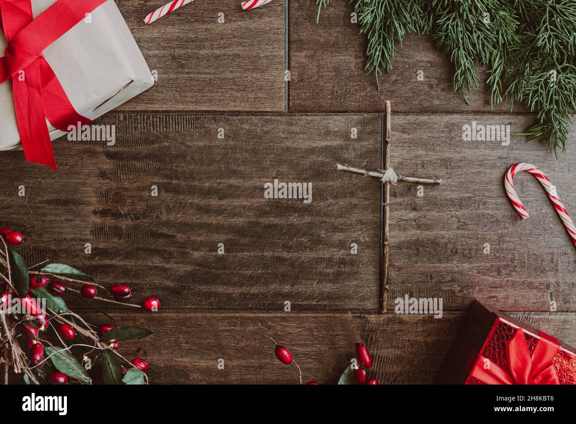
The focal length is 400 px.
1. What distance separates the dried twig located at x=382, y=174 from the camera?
28.1 cm
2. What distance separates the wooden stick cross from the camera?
28.3 cm
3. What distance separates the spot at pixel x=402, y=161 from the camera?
28.4 cm
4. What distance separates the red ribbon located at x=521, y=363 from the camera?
24.2 cm
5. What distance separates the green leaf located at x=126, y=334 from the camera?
27.5 cm
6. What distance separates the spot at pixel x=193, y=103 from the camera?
28.2 cm
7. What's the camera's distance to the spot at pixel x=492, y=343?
25.1 cm
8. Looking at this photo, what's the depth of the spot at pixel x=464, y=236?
28.7 cm
